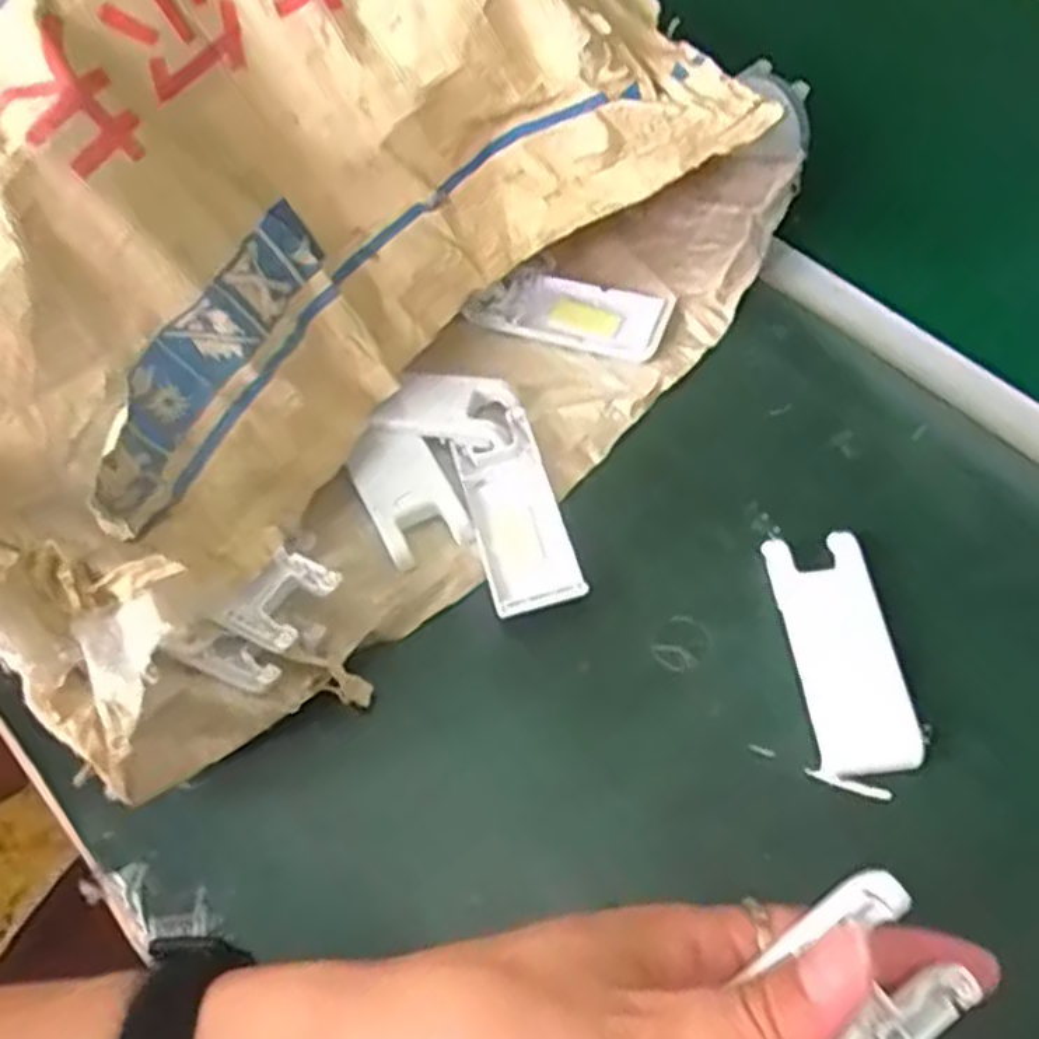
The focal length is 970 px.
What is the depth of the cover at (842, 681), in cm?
39.3
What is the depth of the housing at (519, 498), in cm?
43.0
